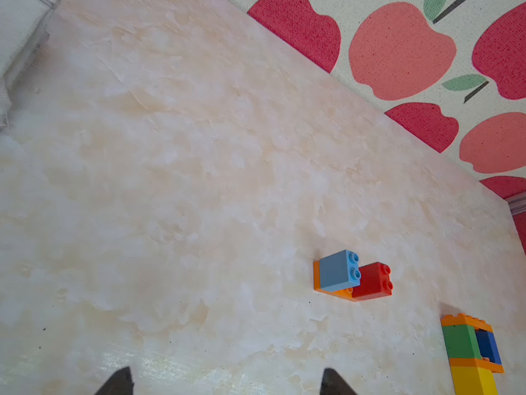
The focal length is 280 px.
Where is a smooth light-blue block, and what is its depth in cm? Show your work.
Pixel: (339, 274)
Edge pixels: (319, 275), (357, 266)
Size in the image = √((357 - 319)² + (275 - 266)²) = 39 px
Real size ≈ 3.8 cm
Depth = focal length × real size / size in the image = 280 × 3.8 / 39 = 27.3 cm
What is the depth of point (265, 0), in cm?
43.3
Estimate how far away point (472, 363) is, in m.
0.36
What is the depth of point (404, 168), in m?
0.51
